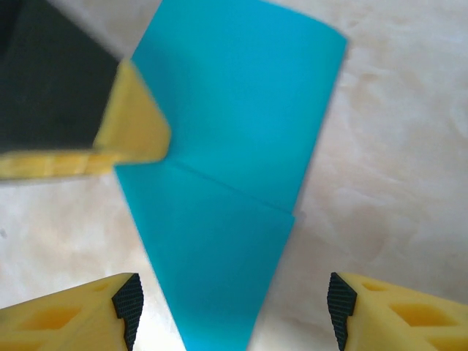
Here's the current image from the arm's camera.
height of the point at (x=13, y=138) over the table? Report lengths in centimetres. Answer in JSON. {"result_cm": 8.9}
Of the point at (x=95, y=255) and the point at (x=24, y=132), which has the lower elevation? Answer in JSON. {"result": "point at (x=95, y=255)"}
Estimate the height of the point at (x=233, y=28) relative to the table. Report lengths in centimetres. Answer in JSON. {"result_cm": 1.7}
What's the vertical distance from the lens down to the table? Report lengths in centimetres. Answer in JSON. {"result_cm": 14.7}
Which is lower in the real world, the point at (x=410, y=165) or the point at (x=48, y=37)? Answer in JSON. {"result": "point at (x=410, y=165)"}
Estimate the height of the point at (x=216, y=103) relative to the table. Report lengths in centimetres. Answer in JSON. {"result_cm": 1.9}
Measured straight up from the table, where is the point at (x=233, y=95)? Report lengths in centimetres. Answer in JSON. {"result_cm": 1.6}
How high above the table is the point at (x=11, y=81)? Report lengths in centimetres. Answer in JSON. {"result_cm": 9.2}
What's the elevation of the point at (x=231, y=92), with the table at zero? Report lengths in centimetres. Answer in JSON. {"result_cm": 1.6}
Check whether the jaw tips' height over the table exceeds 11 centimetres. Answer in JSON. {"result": false}
